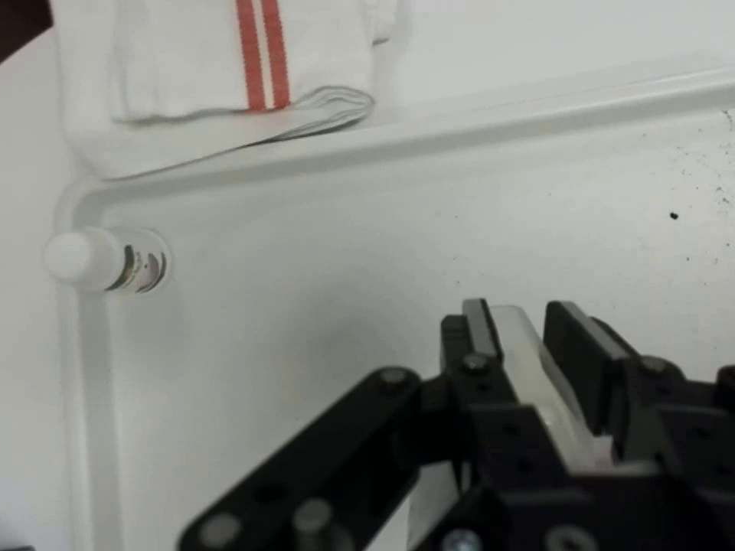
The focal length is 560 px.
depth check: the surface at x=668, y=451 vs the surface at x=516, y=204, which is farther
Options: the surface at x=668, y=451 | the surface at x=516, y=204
the surface at x=516, y=204
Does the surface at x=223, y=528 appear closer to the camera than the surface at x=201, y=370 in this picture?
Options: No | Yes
Yes
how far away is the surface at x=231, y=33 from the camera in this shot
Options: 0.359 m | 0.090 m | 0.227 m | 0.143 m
0.359 m
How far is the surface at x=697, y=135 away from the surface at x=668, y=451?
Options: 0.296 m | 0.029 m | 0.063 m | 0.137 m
0.296 m
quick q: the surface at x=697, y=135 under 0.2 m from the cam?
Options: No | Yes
No
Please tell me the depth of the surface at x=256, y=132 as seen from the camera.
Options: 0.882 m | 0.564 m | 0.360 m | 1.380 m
0.360 m
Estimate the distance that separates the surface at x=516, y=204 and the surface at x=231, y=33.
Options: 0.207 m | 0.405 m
0.207 m
